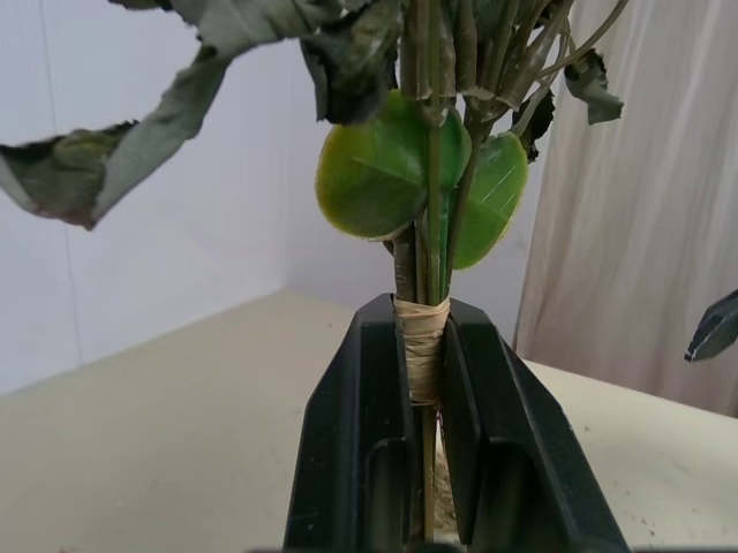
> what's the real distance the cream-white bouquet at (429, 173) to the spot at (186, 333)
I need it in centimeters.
68.9 cm
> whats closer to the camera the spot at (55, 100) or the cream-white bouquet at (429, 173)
the cream-white bouquet at (429, 173)
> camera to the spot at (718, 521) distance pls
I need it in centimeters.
41.4 cm
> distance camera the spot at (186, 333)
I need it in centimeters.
69.3 cm
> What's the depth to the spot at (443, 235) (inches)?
3.2 in
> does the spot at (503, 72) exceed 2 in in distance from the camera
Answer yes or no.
yes
